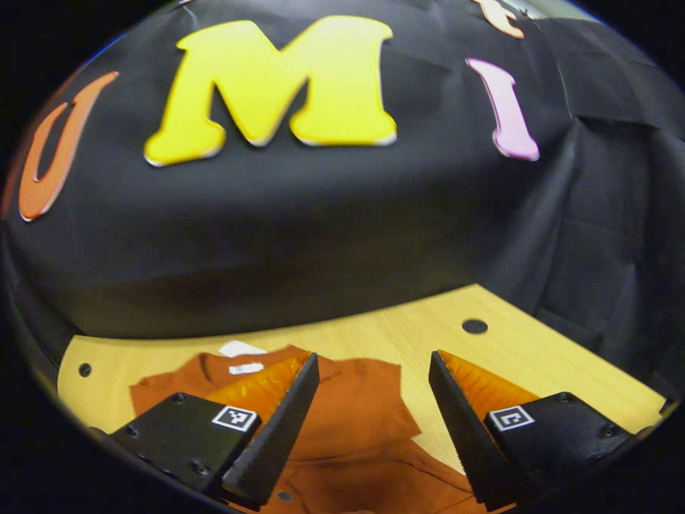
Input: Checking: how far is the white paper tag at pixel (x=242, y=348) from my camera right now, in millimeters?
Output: Looks like 349 millimeters.
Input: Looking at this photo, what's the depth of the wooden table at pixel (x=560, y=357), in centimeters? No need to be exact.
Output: Around 24 centimeters.
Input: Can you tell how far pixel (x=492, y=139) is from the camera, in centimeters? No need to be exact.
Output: I'd estimate 31 centimeters.
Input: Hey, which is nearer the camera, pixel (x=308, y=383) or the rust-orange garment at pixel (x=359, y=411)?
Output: That's pixel (x=308, y=383).
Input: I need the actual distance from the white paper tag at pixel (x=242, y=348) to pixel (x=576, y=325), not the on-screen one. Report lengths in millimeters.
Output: Looks like 787 millimeters.
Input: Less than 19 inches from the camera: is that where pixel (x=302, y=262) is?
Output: Yes.
